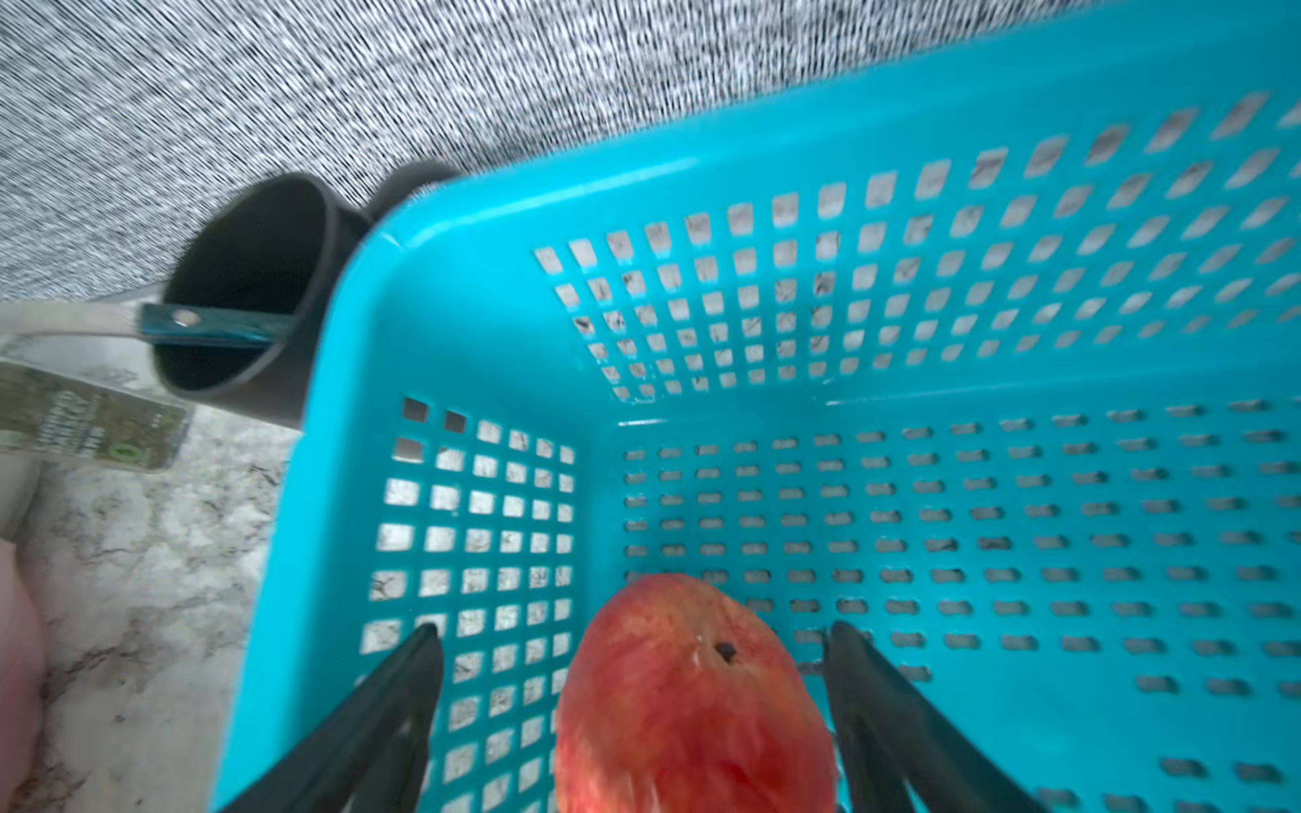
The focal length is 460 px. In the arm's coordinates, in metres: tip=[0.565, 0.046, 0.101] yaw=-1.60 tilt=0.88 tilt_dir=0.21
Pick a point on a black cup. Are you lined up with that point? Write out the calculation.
Black cup: pixel (261, 283)
Where the gripper would land if lowered straight down: (650, 647)
Offset right in the picture ≈ -0.155 m
Offset up in the picture ≈ 0.117 m
Picture right, in the arm's axes = (cos(yaw), sin(yaw)) = (cos(-1.60), sin(-1.60)) = (-0.029, -1.000)
Picture up, in the arm's axes = (-sin(yaw), cos(yaw)) = (1.000, -0.029)
Move = offset right × picture right + offset up × picture up = -0.155 × (-0.029, -1.000) + 0.117 × (1.000, -0.029) = (0.121, 0.152) m
New position = tip + move = (0.565, 0.046) + (0.121, 0.152) = (0.686, 0.198) m
Distance to move = √(0.121² + 0.152²) = 0.194 m
Lined up (within 0.02 m)? 0.194 ≥ 0.02, so no
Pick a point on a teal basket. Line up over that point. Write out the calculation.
Teal basket: pixel (492, 203)
Where the gripper would land if lowered straight down: (650, 647)
Offset right in the picture ≈ -0.029 m
Offset up in the picture ≈ 0.094 m
Picture right, in the arm's axes = (cos(yaw), sin(yaw)) = (cos(-1.60), sin(-1.60)) = (-0.029, -1.000)
Picture up, in the arm's axes = (-sin(yaw), cos(yaw)) = (1.000, -0.029)
Move = offset right × picture right + offset up × picture up = -0.029 × (-0.029, -1.000) + 0.094 × (1.000, -0.029) = (0.095, 0.026) m
New position = tip + move = (0.565, 0.046) + (0.095, 0.026) = (0.660, 0.072) m
Distance to move = √(0.095² + 0.026²) = 0.098 m
Lined up before the move (within 0.02 m)? 0.098 ≥ 0.02, so no
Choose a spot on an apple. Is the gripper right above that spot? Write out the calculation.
Apple: pixel (694, 696)
Where the gripper would land if lowered straight down: (650, 647)
Offset right in the picture ≈ 0.010 m
Offset up in the picture ≈ -0.008 m
Picture right, in the arm's axes = (cos(yaw), sin(yaw)) = (cos(-1.60), sin(-1.60)) = (-0.029, -1.000)
Picture up, in the arm's axes = (-sin(yaw), cos(yaw)) = (1.000, -0.029)
Move = offset right × picture right + offset up × picture up = 0.010 × (-0.029, -1.000) + (-0.008) × (1.000, -0.029) = (-0.008, -0.010) m
New position = tip + move = (0.565, 0.046) + (-0.008, -0.010) = (0.557, 0.036) m
Distance to move = √((-0.008)² + (-0.010)²) = 0.013 m
Lined up (within 0.02 m)? 0.013 < 0.02, so yes
